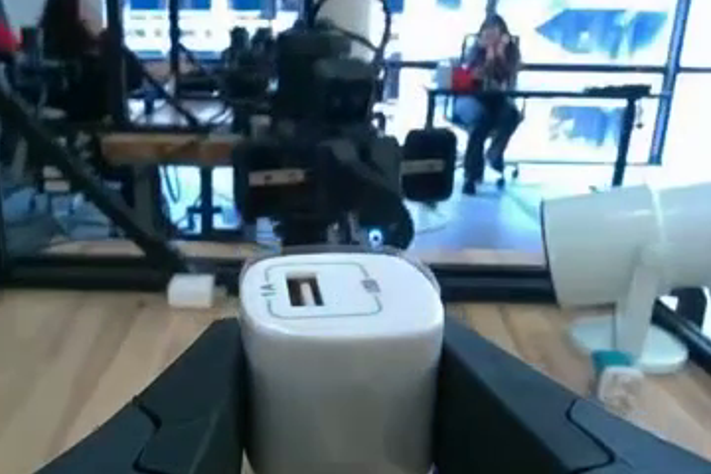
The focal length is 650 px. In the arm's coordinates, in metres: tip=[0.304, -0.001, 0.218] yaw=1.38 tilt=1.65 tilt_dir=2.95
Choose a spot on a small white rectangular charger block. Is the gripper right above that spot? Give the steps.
Small white rectangular charger block: pixel (336, 368)
Going straight down, the gripper lands at: (346, 352)
Gap right in the image ≈ -0.004 m
Gap up in the image ≈ -0.018 m
Image right, in the arm's axes = (cos(yaw), sin(yaw)) = (cos(1.38), sin(1.38)) = (0.190, 0.982)
Image up, in the arm's axes = (-sin(yaw), cos(yaw)) = (-0.982, 0.190)
Move = gap right × image right + gap up × image up = -0.004 × (0.190, 0.982) + (-0.018) × (-0.982, 0.190) = (0.017, -0.007) m
Goal = tip + move = (0.304, -0.001) + (0.017, -0.007) = (0.321, -0.008) m
Length of the move = √(0.017² + (-0.007)²) = 0.018 m
Lined up (within 0.02 m)? 0.018 < 0.02, so yes
